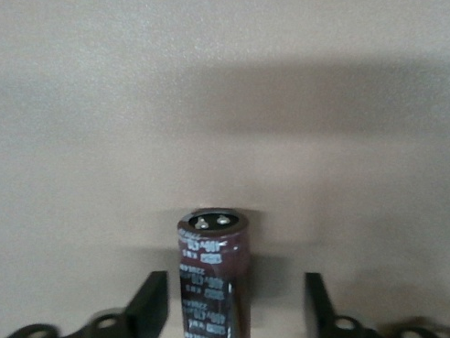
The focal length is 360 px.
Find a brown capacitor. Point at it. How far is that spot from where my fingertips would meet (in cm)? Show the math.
Where the fingertips would meet: pixel (234, 301), depth: about 16.4 cm
Brown capacitor: pixel (213, 288), depth: about 14.2 cm
Forward = object depth - fingertip depth = 14.2 - 16.4 = -2.2 cm
Right of the fingertips: about -0.7 cm
Down from the fingertips: about -1.4 cm
Total distance = sqrt(forward^2 + right^2 + down^2) = sqrt((-2.2)^2 + (-0.7)^2 + (-1.4)^2) = 2.7 cm
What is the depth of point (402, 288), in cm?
16.8
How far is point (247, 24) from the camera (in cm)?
14.5
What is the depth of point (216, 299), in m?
0.143
